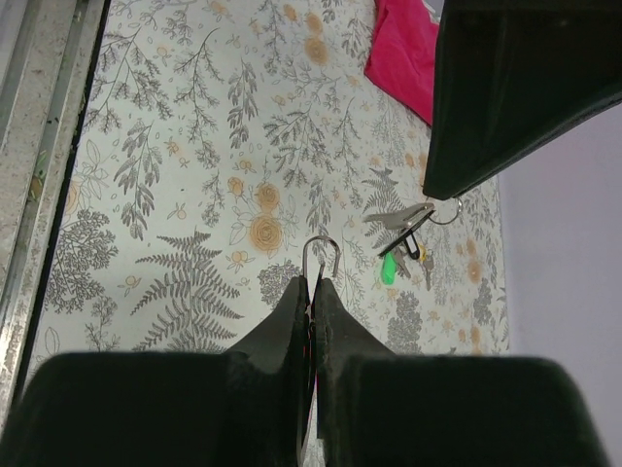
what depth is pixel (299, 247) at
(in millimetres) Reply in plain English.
Pixel (299, 247) has a depth from the camera of 426 millimetres.
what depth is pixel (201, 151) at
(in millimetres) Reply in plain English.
Pixel (201, 151) has a depth from the camera of 370 millimetres.
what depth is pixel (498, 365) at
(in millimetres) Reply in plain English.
Pixel (498, 365) has a depth from the camera of 34 millimetres.
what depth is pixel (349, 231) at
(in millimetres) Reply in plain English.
Pixel (349, 231) has a depth from the camera of 477 millimetres.
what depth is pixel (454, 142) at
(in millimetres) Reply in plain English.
Pixel (454, 142) has a depth from the camera of 162 millimetres.
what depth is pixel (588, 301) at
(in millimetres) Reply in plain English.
Pixel (588, 301) has a depth from the camera of 625 millimetres.
